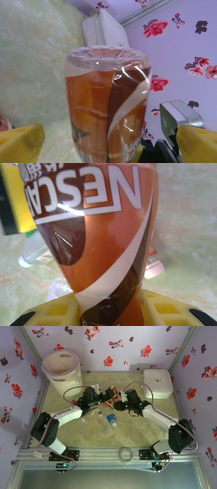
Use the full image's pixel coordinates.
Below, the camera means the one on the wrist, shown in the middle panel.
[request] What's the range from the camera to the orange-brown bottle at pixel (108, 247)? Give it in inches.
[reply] Depth: 2.0 inches.
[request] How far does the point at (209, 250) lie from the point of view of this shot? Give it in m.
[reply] I'd estimate 0.193 meters.
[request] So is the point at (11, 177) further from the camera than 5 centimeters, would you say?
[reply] Yes
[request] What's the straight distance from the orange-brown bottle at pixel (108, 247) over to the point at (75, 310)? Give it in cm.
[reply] It comes to 3.8 centimeters.
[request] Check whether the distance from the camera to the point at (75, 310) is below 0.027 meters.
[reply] No
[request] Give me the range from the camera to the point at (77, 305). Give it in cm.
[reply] 6.9 centimeters, roughly.
